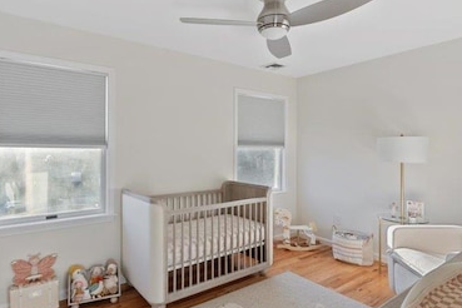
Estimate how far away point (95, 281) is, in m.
2.512
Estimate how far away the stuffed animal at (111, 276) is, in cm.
254.9
